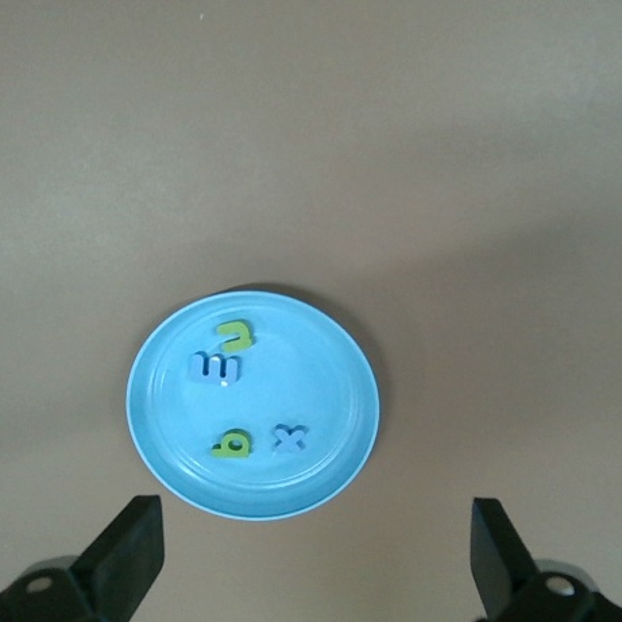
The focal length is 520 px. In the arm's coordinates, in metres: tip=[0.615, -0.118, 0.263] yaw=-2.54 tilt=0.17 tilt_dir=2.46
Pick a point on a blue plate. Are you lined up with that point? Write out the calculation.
Blue plate: at (254, 391)
Spot straight below the gripper: (320, 327)
Offset right in the image ≈ -0.056 m
Offset up in the image ≈ -0.056 m
Image right, in the arm's axes = (cos(yaw), sin(yaw)) = (cos(-2.54), sin(-2.54)) = (-0.824, -0.566)
Image up, in the arm's axes = (-sin(yaw), cos(yaw)) = (0.566, -0.824)
Move = offset right * image right + offset up * image up = -0.056 * (-0.824, -0.566) + (-0.056) * (0.566, -0.824) = (0.014, 0.078) m
Target = tip + move = (0.615, -0.118) + (0.014, 0.078) = (0.629, -0.040) m
Length of the move = sqrt(0.014^2 + 0.078^2) = 0.079 m
Lined up (within 0.02 m)? 0.079 >= 0.02, so no
